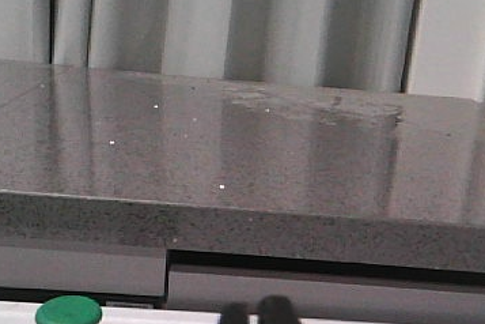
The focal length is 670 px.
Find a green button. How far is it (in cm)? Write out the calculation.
Position in the image: (71, 313)
Edges: (36, 315), (101, 315)
Span in pixels = 101 - 36 = 65 px
Physical span ≈ 3.7 cm
Distance = focal length · physical span / span in pixels = 670 · 3.7 / 65 = 38.1 cm
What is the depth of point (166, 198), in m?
0.542
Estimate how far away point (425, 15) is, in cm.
112.8
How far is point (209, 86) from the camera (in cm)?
105.3
